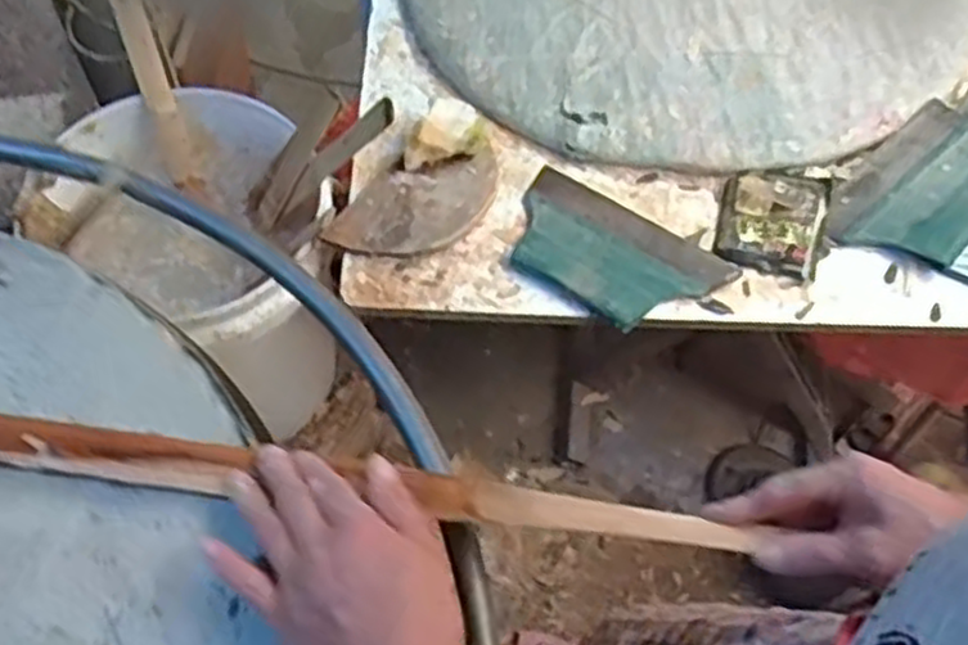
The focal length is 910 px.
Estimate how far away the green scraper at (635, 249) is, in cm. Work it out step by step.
Opposite edges: (524, 194), (713, 294)
True size ≈ 19.3 cm
Size in the image = √((713 − 524)² + (294 − 194)²) = 214 px
Depth = focal length × true size / size in the image = 910 × 19.3 / 214 = 82.1 cm
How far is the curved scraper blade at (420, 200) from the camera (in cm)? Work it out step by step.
Opposite edges: (320, 235), (496, 188)
True size ≈ 17.0 cm
Size in the image = √((496 − 320)² + (235 − 188)²) = 182 px
Depth = focal length × true size / size in the image = 910 × 17.0 / 182 = 85.0 cm
